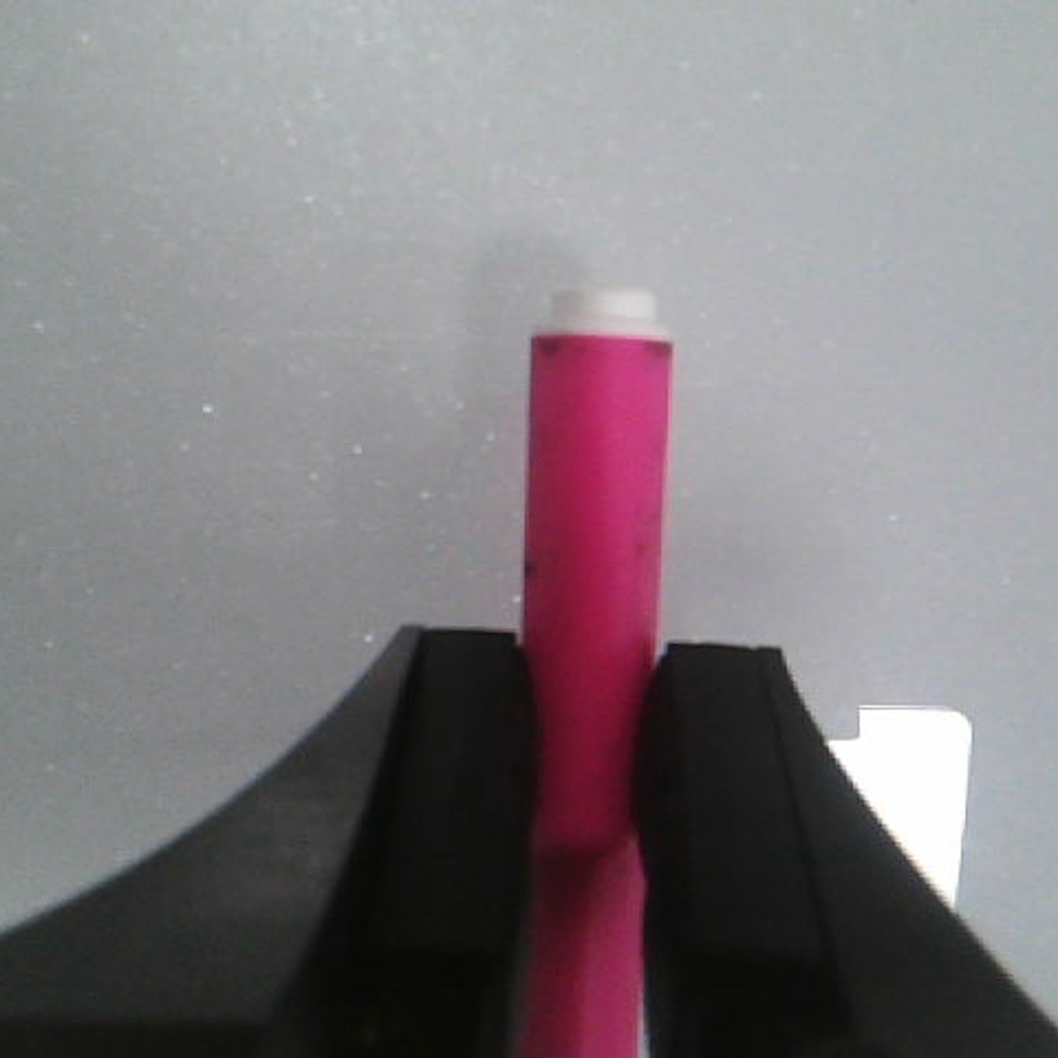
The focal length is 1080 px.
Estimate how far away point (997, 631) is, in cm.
14.3
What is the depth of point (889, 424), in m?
0.137
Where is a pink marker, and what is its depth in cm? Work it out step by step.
Pixel: (598, 435)
Edges: (532, 671), (649, 676)
Size in the image = √((649 − 532)² + (676 − 671)²) = 117 px
True size ≈ 1.2 cm
Distance from the camera = focal length × true size / size in the image = 1080 × 1.2 / 117 = 11.1 cm
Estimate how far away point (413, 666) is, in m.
0.107
